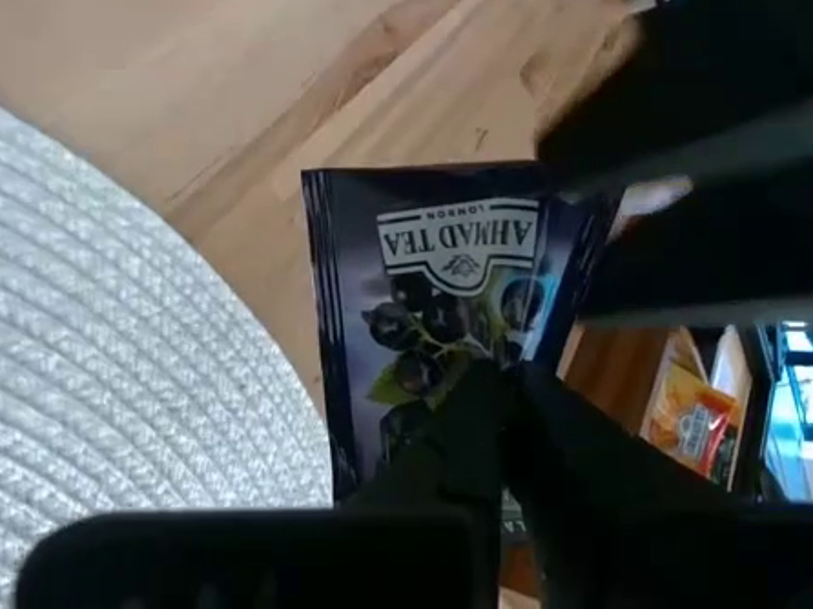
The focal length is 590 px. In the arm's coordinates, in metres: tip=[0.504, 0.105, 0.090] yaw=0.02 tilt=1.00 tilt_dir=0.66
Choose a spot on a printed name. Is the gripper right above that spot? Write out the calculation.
Printed name: pixel (458, 236)
Going straight down, the gripper lands at: (242, 383)
Offset right in the picture ~ -0.011 m (measured parallel to the ground, though from here the point appears right of the landing spot)
Offset up in the picture ~ 0.026 m
Picture right, in the arm's axes = (cos(yaw), sin(yaw)) = (cos(0.02), sin(0.02)) = (1.000, 0.020)
Picture up, in the arm's axes = (-sin(yaw), cos(yaw)) = (-0.020, 1.000)
Move = offset right * picture right + offset up * picture up = -0.011 * (1.000, 0.020) + 0.026 * (-0.020, 1.000) = (-0.012, 0.026) m
Target = tip + move = (0.504, 0.105) + (-0.012, 0.026) = (0.492, 0.131) m
Distance to move = sqrt((-0.012)**2 + 0.026**2) = 0.029 m
Lined up (within 0.02 m)? 0.029 >= 0.02, so no
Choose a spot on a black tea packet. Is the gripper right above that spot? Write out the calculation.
Black tea packet: pixel (431, 281)
Going straight down, the gripper lands at: (242, 383)
Offset right in the picture ~ -0.012 m (measured parallel to the ground, though from here the point appears right of the landing spot)
Offset up in the picture ~ 0.018 m
Picture right, in the arm's axes = (cos(yaw), sin(yaw)) = (cos(0.02), sin(0.02)) = (1.000, 0.020)
Picture up, in the arm's axes = (-sin(yaw), cos(yaw)) = (-0.020, 1.000)
Move = offset right * picture right + offset up * picture up = -0.012 * (1.000, 0.020) + 0.018 * (-0.020, 1.000) = (-0.012, 0.018) m
Target = tip + move = (0.504, 0.105) + (-0.012, 0.018) = (0.492, 0.123) m
Distance to move = sqrt((-0.012)**2 + 0.018**2) = 0.022 m
Lined up (within 0.02 m)? 0.022 >= 0.02, so no
